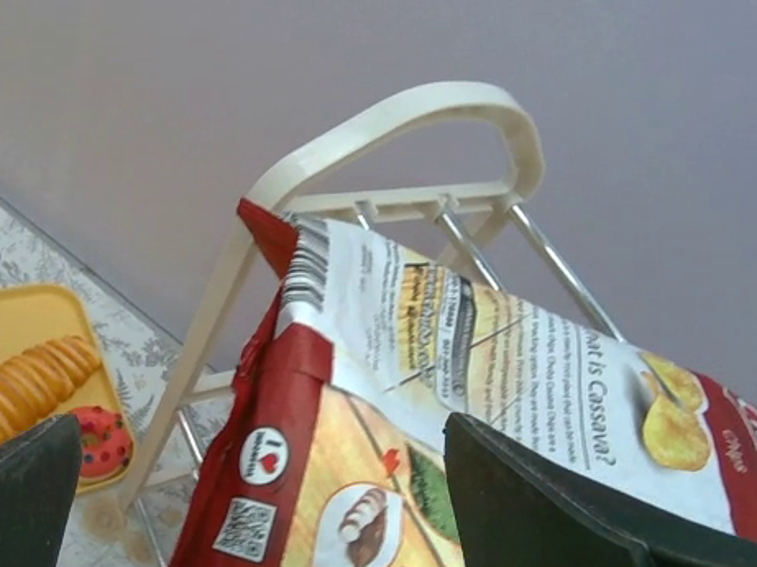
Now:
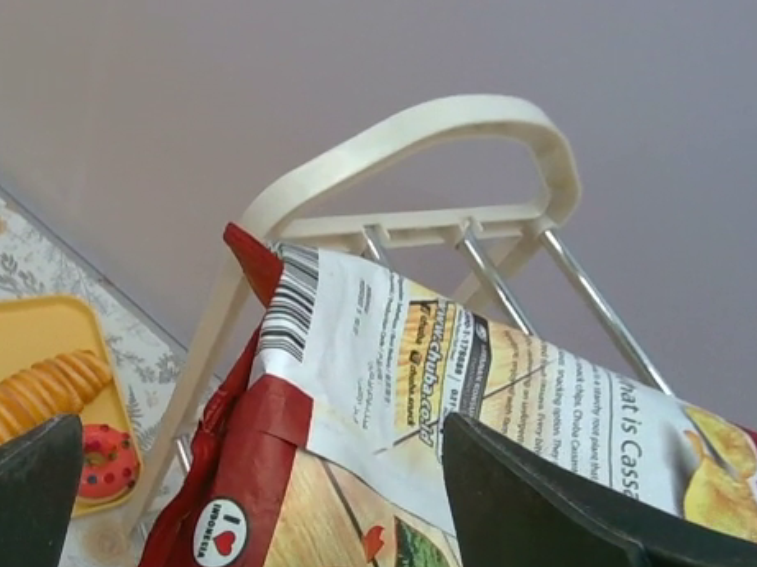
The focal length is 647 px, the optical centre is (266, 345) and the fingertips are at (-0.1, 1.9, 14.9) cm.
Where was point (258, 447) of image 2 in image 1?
[292, 384]
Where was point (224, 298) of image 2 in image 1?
[229, 271]
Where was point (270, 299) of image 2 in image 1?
[287, 262]
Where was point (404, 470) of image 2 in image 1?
[410, 405]
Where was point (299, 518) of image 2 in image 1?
[330, 441]
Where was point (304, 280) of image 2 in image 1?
[318, 243]
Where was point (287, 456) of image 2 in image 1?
[316, 390]
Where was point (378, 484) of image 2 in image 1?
[390, 415]
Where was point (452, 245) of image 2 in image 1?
[431, 220]
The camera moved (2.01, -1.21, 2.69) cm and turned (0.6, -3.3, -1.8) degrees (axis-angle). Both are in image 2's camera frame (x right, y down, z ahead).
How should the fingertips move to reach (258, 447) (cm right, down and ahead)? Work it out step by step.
Same point in image 1: (292, 384)
Lens distortion: small
Without the rotation = (292, 384) rotated by (-0.6, 3.3, 1.8) degrees = (328, 392)
Shift in x = 328 - 258 = 70 px
Pixels from centre = 328 - 266 = 62 px
Depth = (focal length * move right - pixels from centre * move ahead) / shift = (647 * 2.01 - 62 * 2.69) / 70 = (1300.47 - 166.78) / 70 = 1133.69 / 70 = 16.2 cm
Right of the camera = (x - centre x) * depth / focal length = (258 - 266) * 16.2 / 647 = -0.2 cm
Down from the camera = (y - centre y) * depth / focal length = (447 - 345) * 16.2 / 647 = 2.6 cm
Offset = (right, down, depth) - fingertips = (-0.2, 2.6, 16.2) - (-0.1, 1.9, 14.9) = (-0.1, 0.7, 1.3) cm
Is that point where the fingertips would close? maybe
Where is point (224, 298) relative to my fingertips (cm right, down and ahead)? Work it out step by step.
Same point in image 1: (229, 271)
Lens distortion: small
Without the rotation = (229, 271) rotated by (-0.6, 3.3, 1.8) degrees = (269, 277)
Shift in x = 269 - 224 = 45 px
Pixels from centre = 269 - 266 = 3 px
Depth = (focal length * move right - pixels from centre * move ahead) / shift = (647 * 2.01 - 3 * 2.69) / 45 = (1300.47 - 8.07) / 45 = 1292.4 / 45 = 28.7 cm
Right of the camera = (x - centre x) * depth / focal length = (224 - 266) * 28.7 / 647 = -1.9 cm
Down from the camera = (y - centre y) * depth / focal length = (298 - 345) * 28.7 / 647 = -2.1 cm
Offset = (right, down, depth) - fingertips = (-1.9, -2.1, 28.7) - (-0.1, 1.9, 14.9) = (-1.8, -4.0, 13.8) cm
Is that point where the fingertips would close? no
